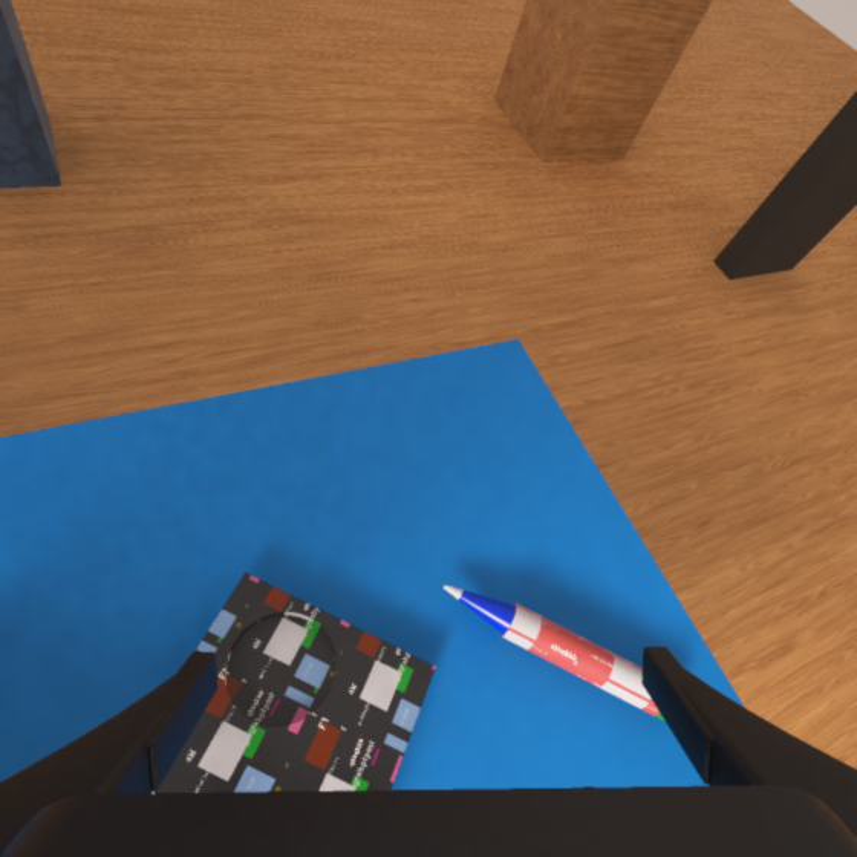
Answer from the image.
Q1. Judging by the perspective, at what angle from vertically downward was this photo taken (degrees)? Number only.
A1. 36

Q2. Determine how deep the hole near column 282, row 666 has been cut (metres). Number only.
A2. 0.006

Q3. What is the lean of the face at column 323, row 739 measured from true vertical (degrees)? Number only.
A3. 90

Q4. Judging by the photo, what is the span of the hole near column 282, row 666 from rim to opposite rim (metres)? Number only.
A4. 0.050

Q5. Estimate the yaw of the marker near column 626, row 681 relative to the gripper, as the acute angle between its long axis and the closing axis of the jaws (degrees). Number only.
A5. 24

